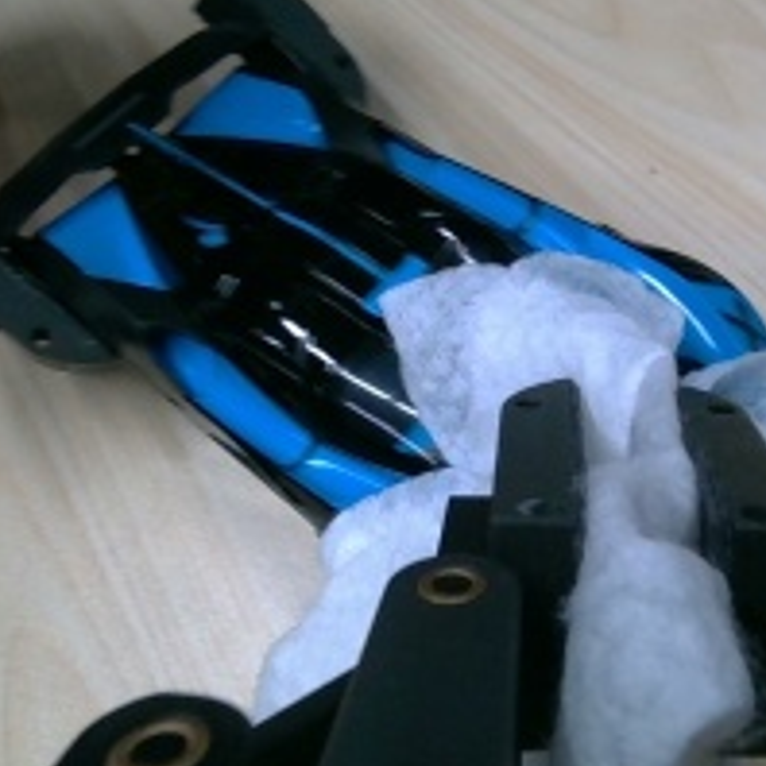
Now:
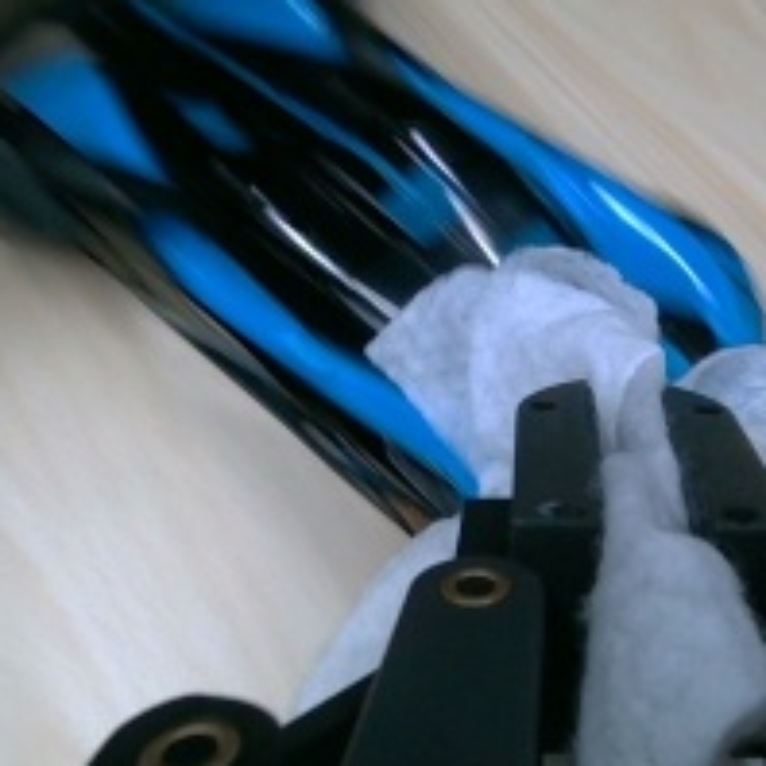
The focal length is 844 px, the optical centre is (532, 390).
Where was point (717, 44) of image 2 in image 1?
[739, 65]
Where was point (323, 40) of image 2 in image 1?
[318, 142]
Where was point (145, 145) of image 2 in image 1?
[163, 268]
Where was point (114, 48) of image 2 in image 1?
[134, 187]
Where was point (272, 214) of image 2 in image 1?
[277, 321]
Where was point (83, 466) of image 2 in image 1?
[138, 586]
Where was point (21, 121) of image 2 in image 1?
[55, 270]
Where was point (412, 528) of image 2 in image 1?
hidden
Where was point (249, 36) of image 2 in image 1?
[253, 153]
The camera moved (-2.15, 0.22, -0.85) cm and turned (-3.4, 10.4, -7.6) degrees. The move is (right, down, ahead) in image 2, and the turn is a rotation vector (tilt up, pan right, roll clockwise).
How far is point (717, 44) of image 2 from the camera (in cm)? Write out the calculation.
Same point in image 1: (739, 65)
Lens distortion: small
Without the rotation = (739, 65) rotated by (3.4, -10.4, 7.6) degrees = (629, 38)
Parallax in x = 629 − 717 = -88 px
Pixels from centre = 629 − 532 = 97 px
Depth = (focal length × move right − pixels from centre × move ahead) / parallax = (844 × (-2.15) − 97 × (-0.85)) / (-88) = (-1814.6 − (-82.45)) / (-88) = -1732.15 / (-88) = 19.7 cm
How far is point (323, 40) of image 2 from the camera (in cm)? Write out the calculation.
Same point in image 1: (318, 142)
Lens distortion: small
Without the rotation = (318, 142) rotated by (3.4, -10.4, 7.6) degrees = (181, 30)
Parallax in x = 181 − 323 = -142 px
Pixels from centre = 181 − 532 = -351 px
Depth = (focal length × move right − pixels from centre × move ahead) / parallax = (844 × (-2.15) − (-351) × (-0.85)) / (-142) = (-1814.6 − 298.35) / (-142) = -2112.95 / (-142) = 14.9 cm
